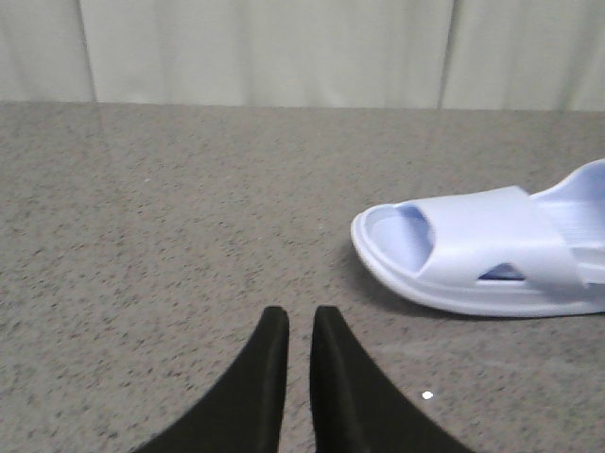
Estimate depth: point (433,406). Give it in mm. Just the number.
247

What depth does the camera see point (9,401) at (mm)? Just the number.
234

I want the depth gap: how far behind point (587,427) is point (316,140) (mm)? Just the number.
273

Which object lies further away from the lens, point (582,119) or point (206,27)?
point (582,119)

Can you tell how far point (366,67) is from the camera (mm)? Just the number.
579

